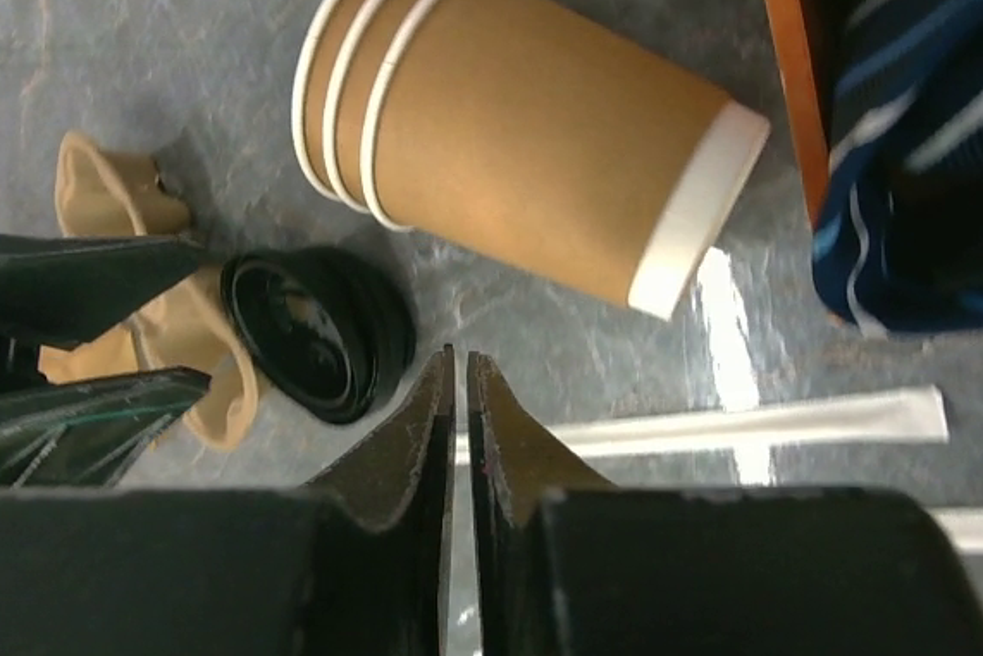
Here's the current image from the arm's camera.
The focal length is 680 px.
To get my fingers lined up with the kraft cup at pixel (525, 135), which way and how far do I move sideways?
right: 1.6 centimetres
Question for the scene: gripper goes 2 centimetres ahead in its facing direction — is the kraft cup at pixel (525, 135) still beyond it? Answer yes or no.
yes
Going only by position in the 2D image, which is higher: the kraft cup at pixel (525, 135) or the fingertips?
the kraft cup at pixel (525, 135)
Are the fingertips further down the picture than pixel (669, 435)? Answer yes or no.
no
